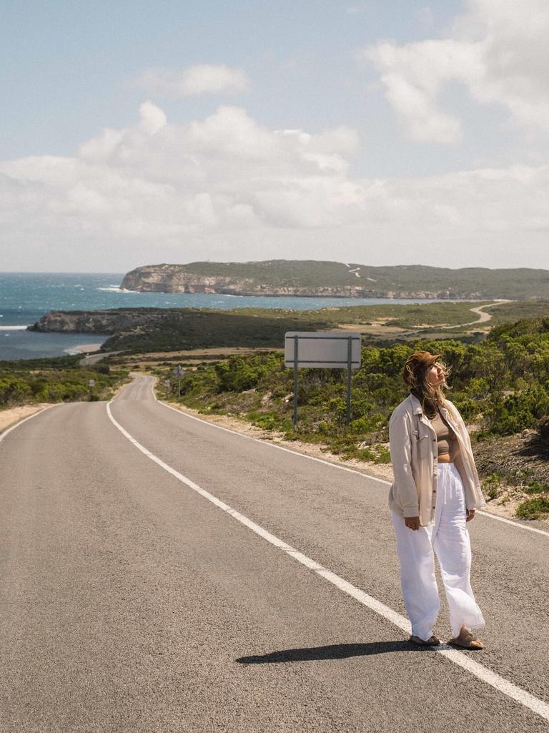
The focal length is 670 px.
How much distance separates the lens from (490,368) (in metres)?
22.9

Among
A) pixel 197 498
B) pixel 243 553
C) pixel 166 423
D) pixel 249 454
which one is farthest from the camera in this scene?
pixel 166 423

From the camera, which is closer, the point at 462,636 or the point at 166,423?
the point at 462,636

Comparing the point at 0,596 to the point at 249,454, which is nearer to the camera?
the point at 0,596

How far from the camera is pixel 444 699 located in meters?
4.14

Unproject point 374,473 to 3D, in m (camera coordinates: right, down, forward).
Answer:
(2.03, 2.17, 13.75)

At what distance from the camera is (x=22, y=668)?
467cm

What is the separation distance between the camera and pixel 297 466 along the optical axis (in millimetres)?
14477

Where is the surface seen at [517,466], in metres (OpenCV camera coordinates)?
(4.43, 1.83, 12.30)

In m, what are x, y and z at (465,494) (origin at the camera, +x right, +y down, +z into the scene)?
(1.44, 0.97, 5.11)

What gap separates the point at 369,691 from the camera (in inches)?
168

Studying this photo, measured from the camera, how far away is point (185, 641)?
5.08 meters

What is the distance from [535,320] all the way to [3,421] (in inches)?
1045

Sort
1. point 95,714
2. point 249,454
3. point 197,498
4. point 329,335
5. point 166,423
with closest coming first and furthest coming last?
point 95,714 < point 197,498 < point 249,454 < point 329,335 < point 166,423

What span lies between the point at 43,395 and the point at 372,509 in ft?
157

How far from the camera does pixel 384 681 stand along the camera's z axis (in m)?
4.39

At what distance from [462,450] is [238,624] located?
226 centimetres

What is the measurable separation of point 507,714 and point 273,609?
7.32 feet

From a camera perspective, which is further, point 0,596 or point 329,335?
point 329,335

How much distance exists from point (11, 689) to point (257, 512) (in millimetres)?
5547

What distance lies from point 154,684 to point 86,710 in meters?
0.48

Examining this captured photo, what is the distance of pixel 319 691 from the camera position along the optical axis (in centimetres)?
428

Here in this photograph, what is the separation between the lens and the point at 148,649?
494 centimetres
